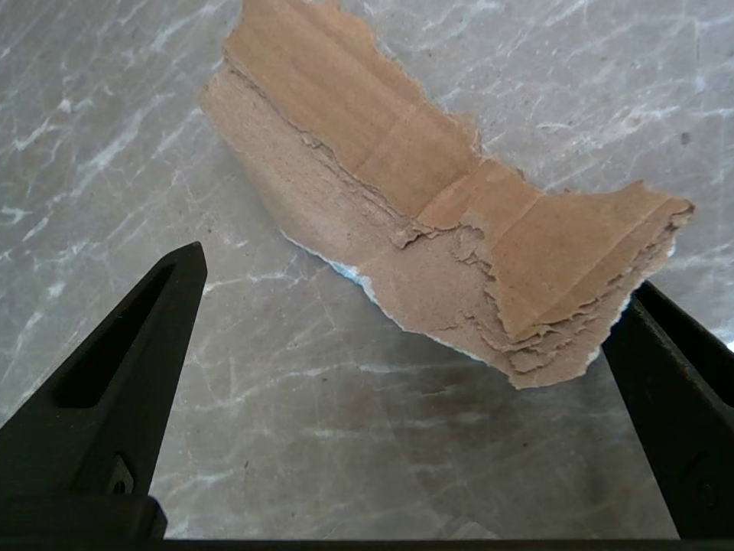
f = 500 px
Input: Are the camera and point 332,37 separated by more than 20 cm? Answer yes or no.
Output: no
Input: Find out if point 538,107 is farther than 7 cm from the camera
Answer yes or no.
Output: yes
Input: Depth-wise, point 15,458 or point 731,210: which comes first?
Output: point 15,458
